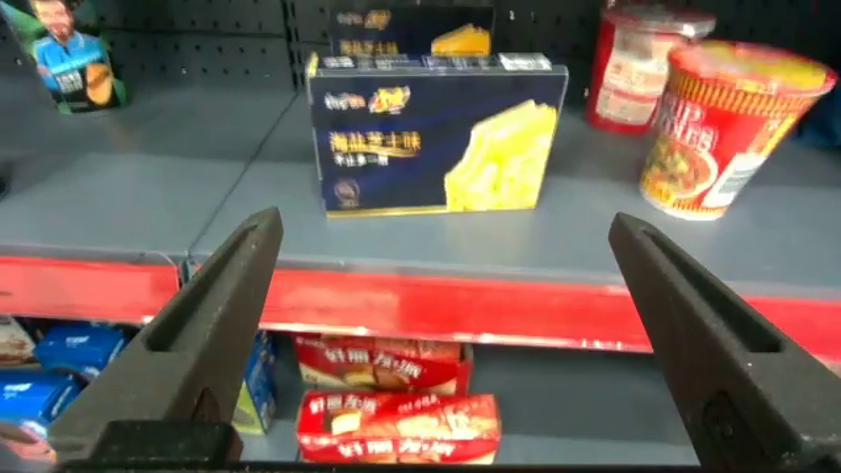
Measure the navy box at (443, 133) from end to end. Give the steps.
True size ~ 16.0 cm
Endpoints: (315, 136), (554, 132)
Size in the image = sqrt((554 - 315)**2 + (136 - 132)**2) = 239 px
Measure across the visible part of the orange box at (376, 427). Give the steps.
True size ~ 23.5 cm
Endpoints: (297, 426), (499, 429)
Size in the image = sqrt((499 - 297)**2 + (429 - 426)**2) = 202 px
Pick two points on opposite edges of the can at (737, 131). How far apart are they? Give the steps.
True size ~ 12.8 cm
Endpoints: (718, 217), (758, 45)
Size in the image = sqrt((758 - 718)**2 + (217 - 45)**2) = 177 px
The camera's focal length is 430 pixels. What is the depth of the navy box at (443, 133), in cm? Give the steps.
Depth = focal length * true size / size in the image = 430 * 16.0 / 239 = 28.8 cm
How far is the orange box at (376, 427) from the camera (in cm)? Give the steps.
Depth = focal length * true size / size in the image = 430 * 23.5 / 202 = 50.0 cm
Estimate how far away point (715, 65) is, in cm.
29.5
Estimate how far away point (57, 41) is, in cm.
38.6
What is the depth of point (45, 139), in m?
0.39
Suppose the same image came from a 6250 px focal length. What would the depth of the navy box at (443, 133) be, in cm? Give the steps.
Depth = focal length * true size / size in the image = 6250 * 16.0 / 239 = 418.4 cm
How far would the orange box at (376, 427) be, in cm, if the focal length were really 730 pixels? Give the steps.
Depth = focal length * true size / size in the image = 730 * 23.5 / 202 = 84.9 cm
